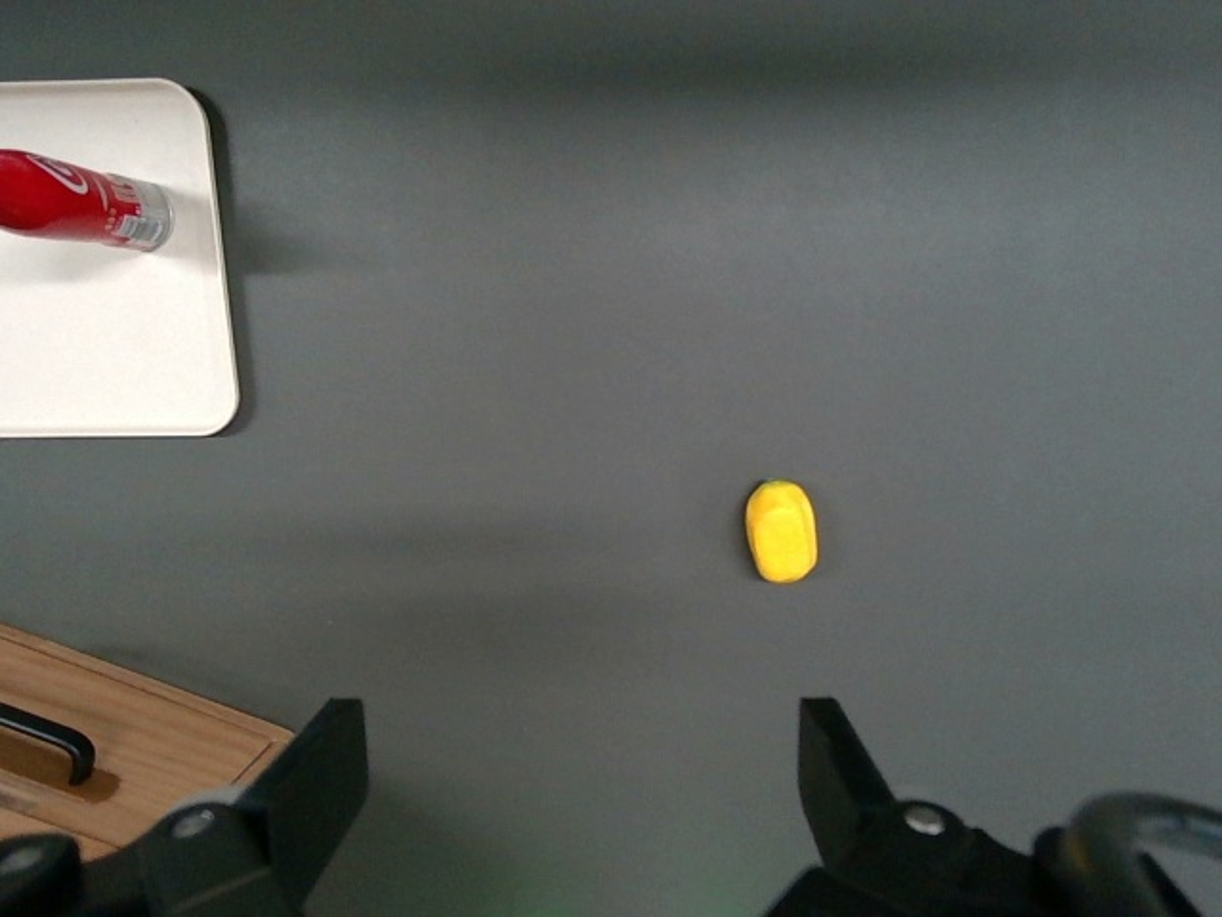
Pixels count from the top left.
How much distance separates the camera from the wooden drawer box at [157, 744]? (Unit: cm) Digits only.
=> 57
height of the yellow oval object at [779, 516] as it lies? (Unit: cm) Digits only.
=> 4
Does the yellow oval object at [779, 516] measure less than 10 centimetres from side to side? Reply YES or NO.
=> YES
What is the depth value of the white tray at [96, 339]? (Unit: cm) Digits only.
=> 58
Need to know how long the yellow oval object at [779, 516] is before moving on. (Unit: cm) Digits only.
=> 8
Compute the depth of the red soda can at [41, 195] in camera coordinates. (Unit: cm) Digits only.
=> 44
